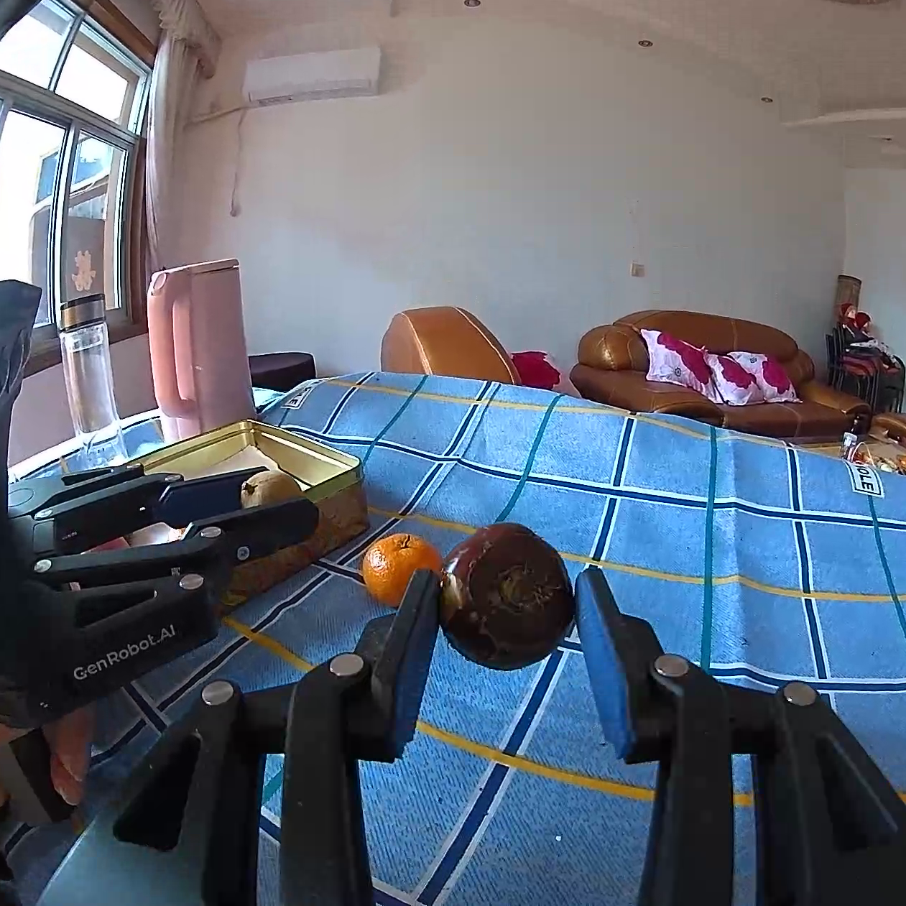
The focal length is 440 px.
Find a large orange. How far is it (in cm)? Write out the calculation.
Location: (393, 557)
Endpoints: (367, 590), (426, 541)
Apparent size = √((426 − 367)² + (590 − 541)²) = 77 px
Real size ≈ 4.4 cm
Distance = focal length × real size / apparent size = 440 × 4.4 / 77 = 25.1 cm
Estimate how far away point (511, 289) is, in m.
2.501
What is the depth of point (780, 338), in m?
2.782
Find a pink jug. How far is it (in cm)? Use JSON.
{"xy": [202, 378], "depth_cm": 41.6}
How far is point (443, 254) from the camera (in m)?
2.319
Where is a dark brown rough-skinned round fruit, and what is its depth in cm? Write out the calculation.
Location: (505, 599)
Endpoints: (507, 523), (507, 669)
Apparent size = 669 − 523 = 146 px
Real size ≈ 4.0 cm
Distance = focal length × real size / apparent size = 440 × 4.0 / 146 = 12.1 cm
